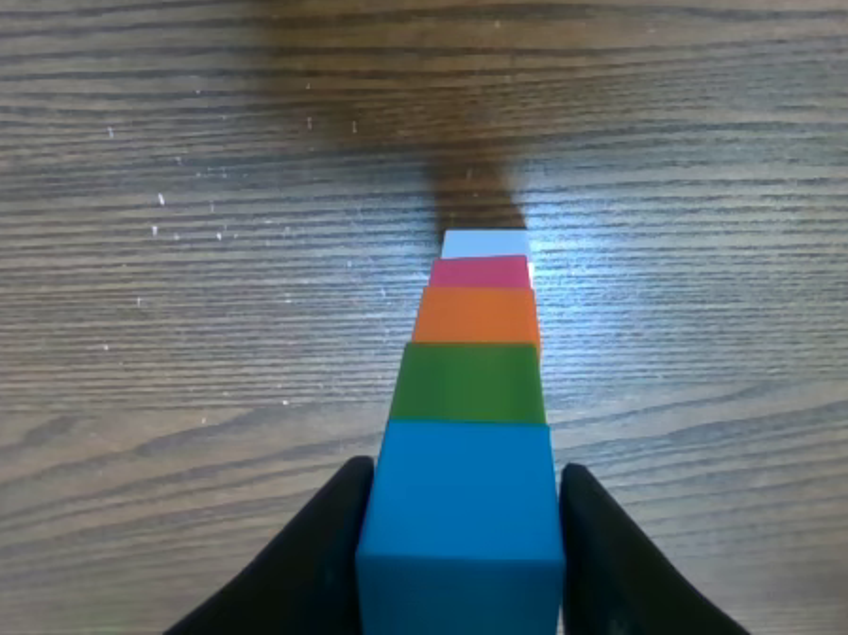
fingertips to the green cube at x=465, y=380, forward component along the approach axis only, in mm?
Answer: 11 mm
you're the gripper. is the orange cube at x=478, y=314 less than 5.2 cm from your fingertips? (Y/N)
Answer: Y
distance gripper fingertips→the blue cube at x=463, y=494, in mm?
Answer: 20 mm
